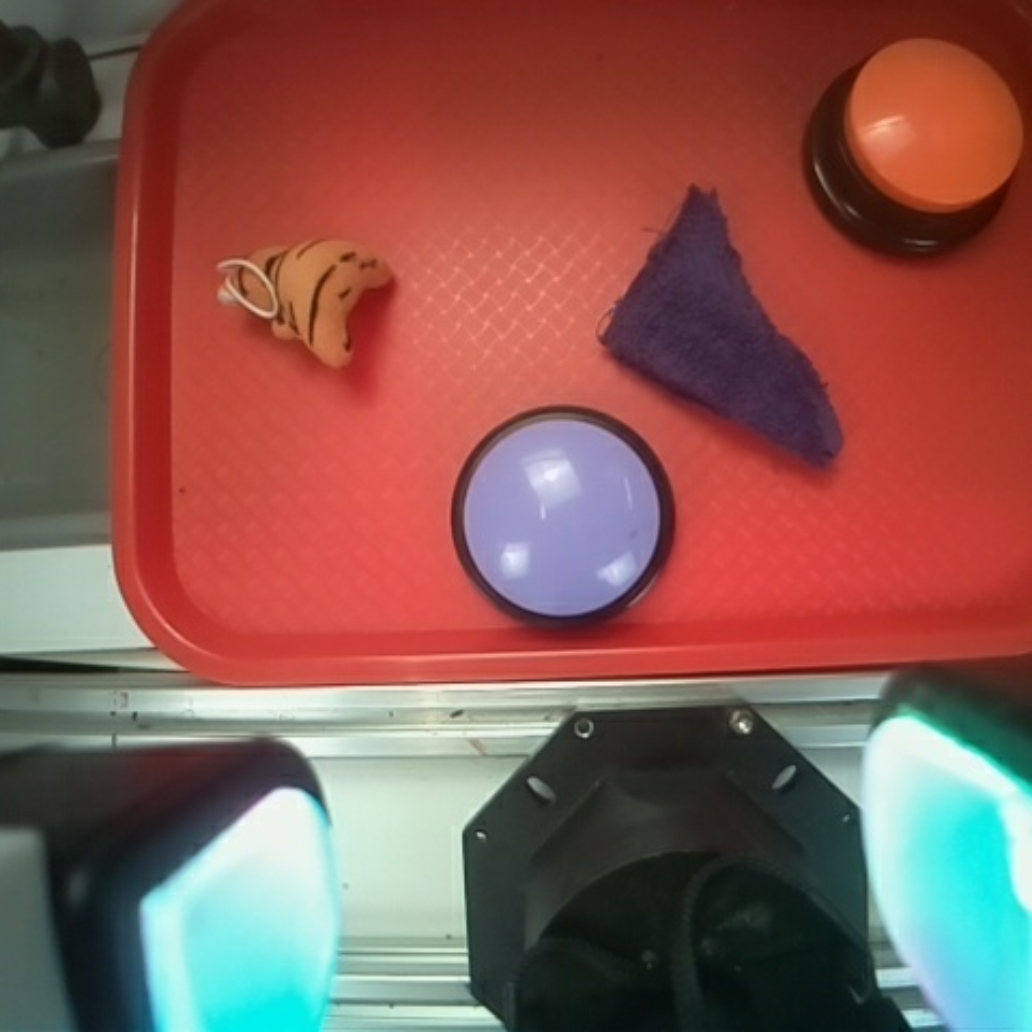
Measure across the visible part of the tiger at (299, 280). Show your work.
True span ~ 4.1 cm
Opposite edges: (273, 333), (319, 241)
Span in pixels = sqrt((319 - 273)**2 + (333 - 241)**2) = 103 px
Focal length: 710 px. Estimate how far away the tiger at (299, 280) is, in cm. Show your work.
Depth = focal length * true span / span in pixels = 710 * 4.1 / 103 = 28.3 cm
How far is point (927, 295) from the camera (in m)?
0.30
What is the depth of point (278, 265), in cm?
26.9
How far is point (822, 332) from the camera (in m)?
0.30
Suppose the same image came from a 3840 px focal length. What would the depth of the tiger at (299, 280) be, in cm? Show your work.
Depth = focal length * true span / span in pixels = 3840 * 4.1 / 103 = 152.9 cm
